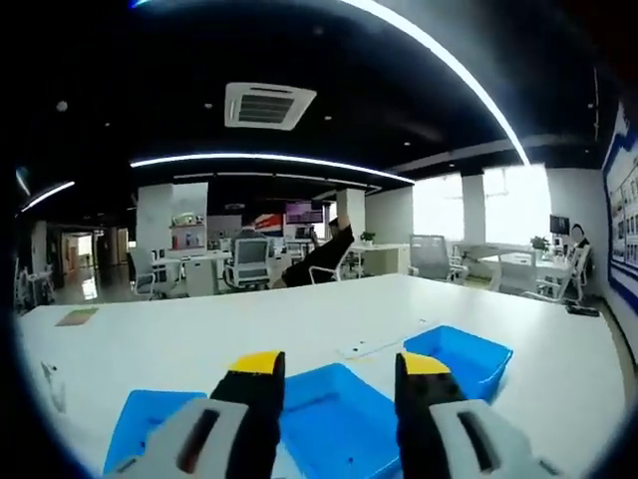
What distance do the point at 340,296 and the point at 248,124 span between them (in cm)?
243.9

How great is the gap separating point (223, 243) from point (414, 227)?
4.463 m

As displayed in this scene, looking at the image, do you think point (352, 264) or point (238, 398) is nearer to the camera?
point (238, 398)

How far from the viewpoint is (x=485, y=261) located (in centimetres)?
188.3

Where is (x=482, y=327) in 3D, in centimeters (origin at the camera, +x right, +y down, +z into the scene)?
(38.5, 17.7, 42.4)

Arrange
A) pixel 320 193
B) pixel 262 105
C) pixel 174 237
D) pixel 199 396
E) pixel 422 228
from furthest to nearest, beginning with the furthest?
pixel 320 193 > pixel 422 228 > pixel 174 237 > pixel 262 105 > pixel 199 396

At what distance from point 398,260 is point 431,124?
9.180ft

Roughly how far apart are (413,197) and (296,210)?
316.3cm

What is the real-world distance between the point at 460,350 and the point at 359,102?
259.4 centimetres

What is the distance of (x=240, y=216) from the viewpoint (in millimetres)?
4443

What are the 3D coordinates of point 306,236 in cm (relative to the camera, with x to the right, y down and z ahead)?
(-44.3, -37.2, 333.2)

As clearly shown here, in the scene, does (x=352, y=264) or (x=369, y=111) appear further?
(x=352, y=264)

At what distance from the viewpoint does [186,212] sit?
9.763ft

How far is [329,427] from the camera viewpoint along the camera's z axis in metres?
0.198

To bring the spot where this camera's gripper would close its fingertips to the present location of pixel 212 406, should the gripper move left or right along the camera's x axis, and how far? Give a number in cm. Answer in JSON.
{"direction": "left", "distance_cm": 4.0}

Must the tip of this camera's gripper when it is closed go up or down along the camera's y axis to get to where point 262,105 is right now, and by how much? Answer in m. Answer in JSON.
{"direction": "up", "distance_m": 1.690}

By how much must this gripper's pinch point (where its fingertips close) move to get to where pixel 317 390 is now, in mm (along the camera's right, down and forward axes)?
(-21, 131, 127)

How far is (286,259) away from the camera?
9.848ft

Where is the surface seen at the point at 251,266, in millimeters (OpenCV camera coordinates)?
(-992, 91, 2394)

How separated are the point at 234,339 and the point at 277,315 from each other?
0.176 m

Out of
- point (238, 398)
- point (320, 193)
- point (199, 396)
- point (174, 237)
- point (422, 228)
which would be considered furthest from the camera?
point (320, 193)

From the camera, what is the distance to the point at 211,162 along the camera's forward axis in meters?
3.232

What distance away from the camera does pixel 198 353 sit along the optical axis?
0.343 m

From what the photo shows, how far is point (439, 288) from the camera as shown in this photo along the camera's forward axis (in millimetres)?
823

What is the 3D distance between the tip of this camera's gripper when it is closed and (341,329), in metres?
0.394

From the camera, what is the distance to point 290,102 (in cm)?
172.9

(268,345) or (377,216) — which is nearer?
(268,345)
